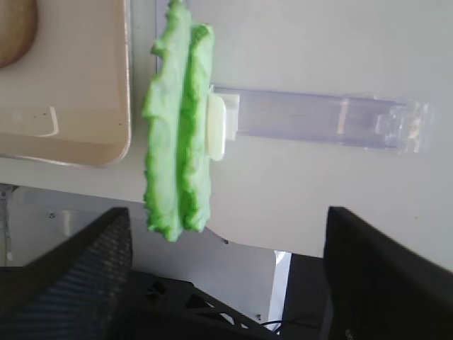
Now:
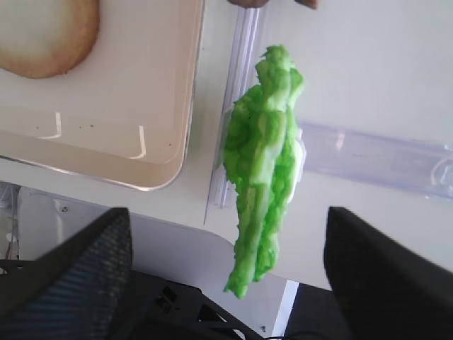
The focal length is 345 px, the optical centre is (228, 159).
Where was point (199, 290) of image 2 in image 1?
[192, 283]
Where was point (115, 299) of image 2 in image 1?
on the gripper
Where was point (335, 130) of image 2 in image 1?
[270, 93]
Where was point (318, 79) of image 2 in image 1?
[248, 44]
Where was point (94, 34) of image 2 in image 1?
[33, 23]
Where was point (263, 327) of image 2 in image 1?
[258, 315]
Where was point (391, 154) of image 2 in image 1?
[327, 111]
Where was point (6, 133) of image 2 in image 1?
out of view
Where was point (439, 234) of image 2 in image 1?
[385, 185]
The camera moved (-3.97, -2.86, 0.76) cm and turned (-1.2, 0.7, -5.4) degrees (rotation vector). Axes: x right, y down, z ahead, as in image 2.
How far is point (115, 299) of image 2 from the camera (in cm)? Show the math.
Same point in image 1: it moves with the camera, so can't triangulate
Depth by eye ≈ 10.8 cm
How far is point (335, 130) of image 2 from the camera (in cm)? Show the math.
Same point in image 1: (270, 93)
Lens distortion: small
Corrected for the turn = (270, 93) rotated by (1.2, -0.7, 5.4) degrees = (272, 90)
Shift in x = 272 − 335 = -63 px
Pixels from centre = 272 − 228 = 44 px
Depth = (focal length × move right − pixels from centre × move ahead) / shift = (345 × (-3.97) − 44 × 0.76) / (-63) = (-1369.65 − 33.44) / (-63) = -1403.09 / (-63) = 22.3 cm
